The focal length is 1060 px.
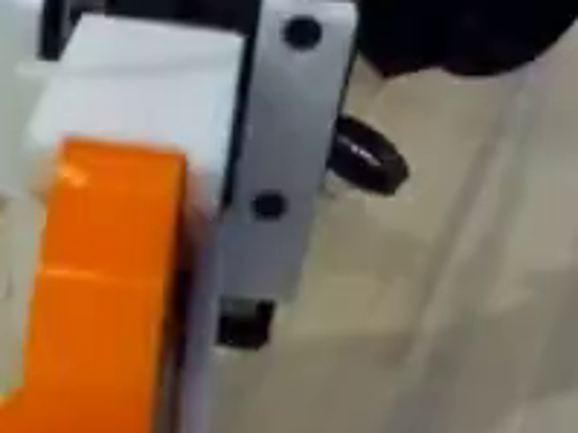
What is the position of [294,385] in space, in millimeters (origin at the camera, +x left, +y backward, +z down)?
(-2, -459, 73)

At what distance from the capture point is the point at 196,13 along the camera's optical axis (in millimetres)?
214

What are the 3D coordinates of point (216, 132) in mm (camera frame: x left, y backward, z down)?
(12, -175, -14)

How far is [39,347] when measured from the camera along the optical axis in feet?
0.475

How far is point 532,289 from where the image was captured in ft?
1.804

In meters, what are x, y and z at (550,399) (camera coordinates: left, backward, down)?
(-0.113, -0.474, 0.081)

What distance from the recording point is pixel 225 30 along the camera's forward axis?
21.5 cm

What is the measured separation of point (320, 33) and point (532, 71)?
2.064 ft

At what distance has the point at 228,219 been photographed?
23.1 cm

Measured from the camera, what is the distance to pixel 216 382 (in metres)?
0.453

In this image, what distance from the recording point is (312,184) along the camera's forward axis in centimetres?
23.1

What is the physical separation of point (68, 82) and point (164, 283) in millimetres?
49

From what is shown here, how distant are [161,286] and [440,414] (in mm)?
324

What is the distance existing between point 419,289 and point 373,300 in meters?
0.027

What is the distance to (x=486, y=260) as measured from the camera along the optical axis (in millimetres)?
571

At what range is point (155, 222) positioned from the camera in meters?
0.153

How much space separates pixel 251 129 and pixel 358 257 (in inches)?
13.42

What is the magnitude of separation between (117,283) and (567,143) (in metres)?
0.600
